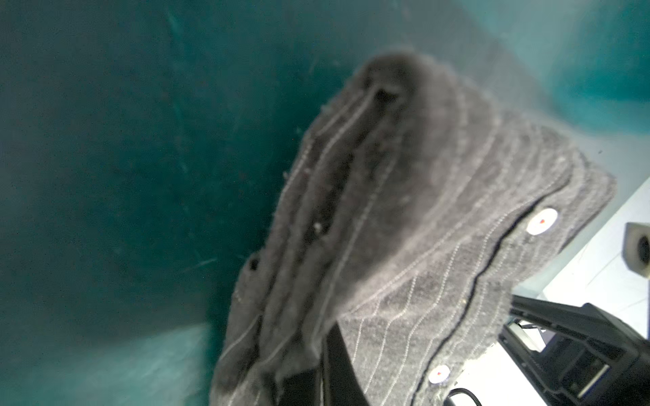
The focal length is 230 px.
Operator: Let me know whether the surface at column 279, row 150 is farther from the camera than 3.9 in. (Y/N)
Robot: N
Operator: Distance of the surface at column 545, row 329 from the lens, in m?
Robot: 0.17 m
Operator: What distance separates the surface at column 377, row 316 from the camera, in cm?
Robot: 11 cm
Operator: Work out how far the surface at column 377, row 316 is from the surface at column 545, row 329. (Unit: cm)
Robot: 15 cm
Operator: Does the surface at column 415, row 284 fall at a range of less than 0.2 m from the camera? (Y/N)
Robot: Y
